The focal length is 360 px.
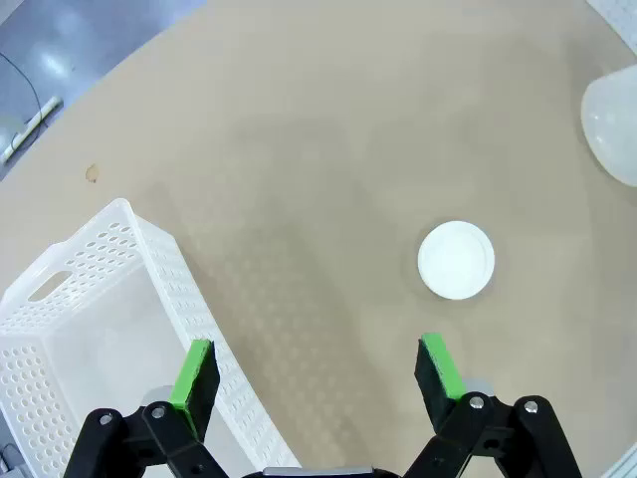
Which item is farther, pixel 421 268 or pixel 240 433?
pixel 421 268

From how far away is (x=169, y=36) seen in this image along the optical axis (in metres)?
0.294

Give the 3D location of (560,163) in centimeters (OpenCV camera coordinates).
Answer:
(19.9, -6.7, 24.2)

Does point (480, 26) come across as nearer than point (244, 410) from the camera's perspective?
No

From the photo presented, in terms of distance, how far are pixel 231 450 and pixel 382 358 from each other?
135mm

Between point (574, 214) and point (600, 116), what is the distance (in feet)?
0.317

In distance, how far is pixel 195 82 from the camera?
0.282 metres

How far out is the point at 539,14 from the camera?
26.1 centimetres

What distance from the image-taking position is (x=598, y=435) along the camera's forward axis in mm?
209

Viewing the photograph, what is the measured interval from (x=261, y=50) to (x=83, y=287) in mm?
249

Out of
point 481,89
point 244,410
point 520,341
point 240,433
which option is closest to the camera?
point 240,433

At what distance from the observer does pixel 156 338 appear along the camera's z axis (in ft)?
0.834

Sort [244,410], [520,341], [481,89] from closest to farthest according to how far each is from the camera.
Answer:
1. [244,410]
2. [520,341]
3. [481,89]

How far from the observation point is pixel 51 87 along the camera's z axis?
1.354 meters

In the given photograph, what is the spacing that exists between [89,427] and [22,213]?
0.335m

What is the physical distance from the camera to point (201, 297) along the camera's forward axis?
0.253 meters

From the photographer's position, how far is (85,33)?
1.367m

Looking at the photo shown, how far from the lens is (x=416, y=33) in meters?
0.268

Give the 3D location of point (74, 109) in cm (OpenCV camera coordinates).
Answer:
(-25.3, -14.2, 29.6)

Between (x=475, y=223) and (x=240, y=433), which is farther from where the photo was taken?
(x=475, y=223)

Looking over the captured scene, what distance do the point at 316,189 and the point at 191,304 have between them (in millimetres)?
119

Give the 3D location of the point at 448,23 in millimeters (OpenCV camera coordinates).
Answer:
(119, -200, 267)

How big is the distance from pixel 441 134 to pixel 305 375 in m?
0.204
